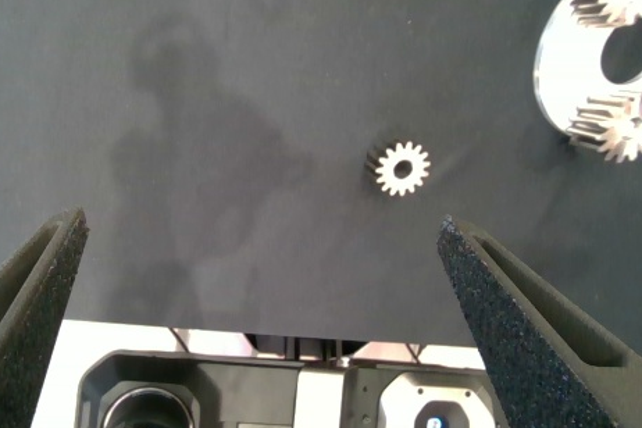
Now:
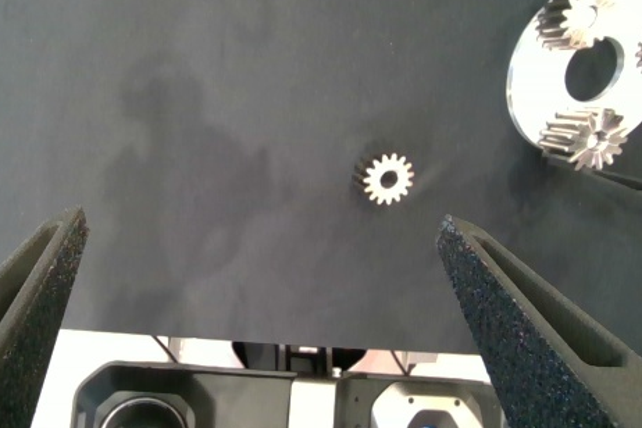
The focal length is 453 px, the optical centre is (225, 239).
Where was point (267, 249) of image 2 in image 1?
[274, 240]
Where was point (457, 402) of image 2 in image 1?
[468, 393]
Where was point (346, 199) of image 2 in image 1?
[358, 189]
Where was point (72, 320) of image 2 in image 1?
[76, 310]
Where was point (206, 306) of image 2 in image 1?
[210, 298]
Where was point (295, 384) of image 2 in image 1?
[302, 374]
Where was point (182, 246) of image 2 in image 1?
[186, 237]
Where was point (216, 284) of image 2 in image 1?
[220, 275]
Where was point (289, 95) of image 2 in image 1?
[299, 79]
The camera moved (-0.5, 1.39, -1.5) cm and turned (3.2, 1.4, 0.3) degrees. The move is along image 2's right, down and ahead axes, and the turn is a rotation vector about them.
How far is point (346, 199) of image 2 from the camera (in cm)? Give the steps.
In image 1: (358, 189)
Lens distortion: small
With the camera's turn undone = (358, 189) rotated by (-3.2, -1.4, -0.3) degrees = (345, 214)
Parallax in y = 214 − 199 = 15 px
Pixels from centre = 214 − 239 = -25 px
Depth = (focal length × move down − pixels from centre × move ahead) ÷ parallax = (453 × 1.39 − (-25) × (-1.5)) ÷ 15 = (629.67 − 37.5) ÷ 15 = 592.17 ÷ 15 = 39.5 cm
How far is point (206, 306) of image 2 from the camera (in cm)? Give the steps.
In image 1: (210, 298)
Lens distortion: small
With the camera's turn undone = (210, 298) rotated by (-3.2, -1.4, -0.3) degrees = (199, 324)
Parallax in y = 324 − 306 = 18 px
Pixels from centre = 324 − 239 = 85 px
Depth = (focal length × move down − pixels from centre × move ahead) ÷ parallax = (453 × 1.39 − 85 × (-1.5)) ÷ 18 = (629.67 − (-127.5)) ÷ 18 = 757.17 ÷ 18 = 42.1 cm
